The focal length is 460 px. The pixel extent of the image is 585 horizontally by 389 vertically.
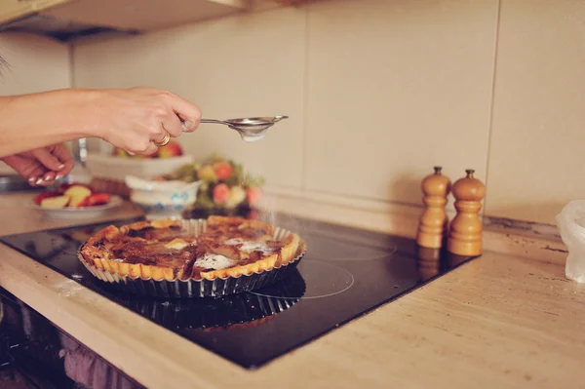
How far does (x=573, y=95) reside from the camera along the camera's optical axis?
83cm

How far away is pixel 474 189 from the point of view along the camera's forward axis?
86cm

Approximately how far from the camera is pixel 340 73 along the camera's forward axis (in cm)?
117

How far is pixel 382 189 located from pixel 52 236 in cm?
76

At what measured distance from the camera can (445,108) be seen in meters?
0.99

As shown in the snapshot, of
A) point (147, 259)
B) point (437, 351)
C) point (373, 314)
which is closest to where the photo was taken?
point (437, 351)

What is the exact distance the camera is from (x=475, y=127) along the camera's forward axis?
0.95 metres

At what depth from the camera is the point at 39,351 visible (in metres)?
0.75

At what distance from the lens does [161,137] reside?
2.35 feet

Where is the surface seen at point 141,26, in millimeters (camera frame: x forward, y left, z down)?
(1583, 513, -571)

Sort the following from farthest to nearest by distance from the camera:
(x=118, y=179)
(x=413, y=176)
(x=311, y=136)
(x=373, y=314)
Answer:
1. (x=118, y=179)
2. (x=311, y=136)
3. (x=413, y=176)
4. (x=373, y=314)

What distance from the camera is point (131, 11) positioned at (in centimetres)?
132

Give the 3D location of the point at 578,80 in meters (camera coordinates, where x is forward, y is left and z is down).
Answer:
(0.82, -0.50, -0.20)

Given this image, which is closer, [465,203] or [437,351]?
[437,351]

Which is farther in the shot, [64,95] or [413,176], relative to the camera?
[413,176]

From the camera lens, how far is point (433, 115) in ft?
3.32

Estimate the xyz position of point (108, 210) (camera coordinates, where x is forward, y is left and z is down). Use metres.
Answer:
(1.35, 0.53, 0.05)

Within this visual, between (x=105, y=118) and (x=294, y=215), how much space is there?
67 centimetres

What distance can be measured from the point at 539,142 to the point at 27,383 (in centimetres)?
102

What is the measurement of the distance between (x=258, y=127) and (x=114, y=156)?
0.92 m

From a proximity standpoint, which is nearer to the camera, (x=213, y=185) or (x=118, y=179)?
(x=213, y=185)

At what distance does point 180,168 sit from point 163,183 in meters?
0.13

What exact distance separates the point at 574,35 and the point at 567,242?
0.36 m
